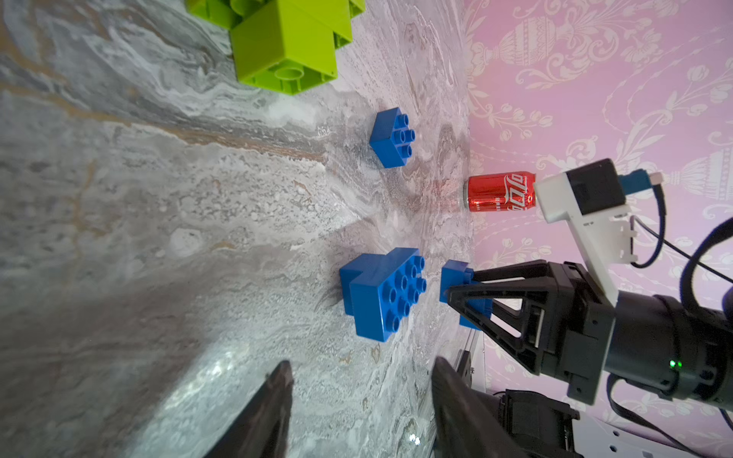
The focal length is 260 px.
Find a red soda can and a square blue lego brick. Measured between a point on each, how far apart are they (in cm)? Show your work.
Red soda can: pixel (502, 191), depth ≈ 45.3 cm
Square blue lego brick: pixel (393, 136), depth ≈ 19.7 cm
Offset across the image ≈ 22.2 cm
Depth offset = 45.3 − 19.7 = 25.6 cm
Distance = √(offset across the image² + depth offset²) = √(22.2² + 25.6²) = 33.9 cm
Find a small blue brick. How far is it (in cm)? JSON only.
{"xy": [383, 282], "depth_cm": 14.5}
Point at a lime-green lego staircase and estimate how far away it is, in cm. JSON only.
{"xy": [288, 35], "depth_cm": 9.5}
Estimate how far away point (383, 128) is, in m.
0.204
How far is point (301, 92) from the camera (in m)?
0.133
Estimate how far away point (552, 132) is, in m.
0.534
